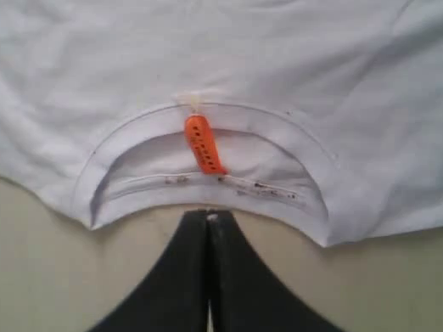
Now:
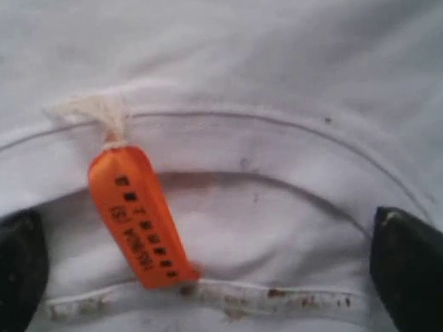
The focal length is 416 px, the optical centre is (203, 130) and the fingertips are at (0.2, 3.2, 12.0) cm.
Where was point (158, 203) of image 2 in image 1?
[209, 139]
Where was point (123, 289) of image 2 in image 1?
[194, 174]
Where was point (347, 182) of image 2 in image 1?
[294, 142]
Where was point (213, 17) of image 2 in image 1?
[242, 64]
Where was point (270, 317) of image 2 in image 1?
[256, 196]
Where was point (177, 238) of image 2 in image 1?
[216, 155]
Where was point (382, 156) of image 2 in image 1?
[312, 132]
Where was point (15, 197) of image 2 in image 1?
[156, 131]
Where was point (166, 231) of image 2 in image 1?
[212, 150]
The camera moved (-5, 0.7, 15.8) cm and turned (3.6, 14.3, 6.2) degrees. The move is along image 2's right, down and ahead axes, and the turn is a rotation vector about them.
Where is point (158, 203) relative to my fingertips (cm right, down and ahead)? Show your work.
Same point in image 1: (209, 139)
Lens distortion: small
Corrected for the turn = (209, 139) rotated by (-3.6, -14.3, -6.2) degrees = (106, 171)
Disparity in x = 106 − 158 = -52 px
Pixels from centre = 106 − 203 = -97 px
Depth = (focal length × move right − pixels from centre × move ahead) ÷ disparity = (416 × (-5) − (-97) × 15.8) ÷ (-52) = (-2080 − (-1532.6)) ÷ (-52) = -547.4 ÷ (-52) = 10.5 cm
Right of the camera = (x − centre x) × depth ÷ focal length = (158 − 203) × 10.5 ÷ 416 = -1.1 cm
Down from the camera = (y − centre y) × depth ÷ focal length = (203 − 130) × 10.5 ÷ 416 = 1.8 cm
Offset = (right, down, depth) − fingertips = (-1.1, 1.8, 10.5) − (0.2, 3.2, 12.0) = (-1.3, -1.4, -1.5) cm
Would the fingertips close on that exact spot? maybe
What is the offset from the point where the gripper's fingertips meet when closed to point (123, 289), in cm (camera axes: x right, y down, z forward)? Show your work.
Same point in image 1: (194, 174)
Lens distortion: small
Corrected for the turn = (194, 174) rotated by (-3.6, -14.3, -6.2) degrees = (94, 209)
Disparity in y = 209 − 289 = -80 px
Pixels from centre = 209 − 130 = 79 px
Depth = (focal length × move down − pixels from centre × move ahead) ÷ disparity = (416 × 0.7 − 79 × 15.8) ÷ (-80) = (291.2 − 1248.2) ÷ (-80) = -957 ÷ (-80) = 12.0 cm
Right of the camera = (x − centre x) × depth ÷ focal length = (123 − 203) × 12.0 ÷ 416 = -2.3 cm
Down from the camera = (y − centre y) × depth ÷ focal length = (289 − 130) × 12.0 ÷ 416 = 4.6 cm
Offset = (right, down, depth) − fingertips = (-2.3, 4.6, 12.0) − (0.2, 3.2, 12.0) = (-2.5, 1.4, 0.0) cm
Would the fingertips close on that exact spot? maybe
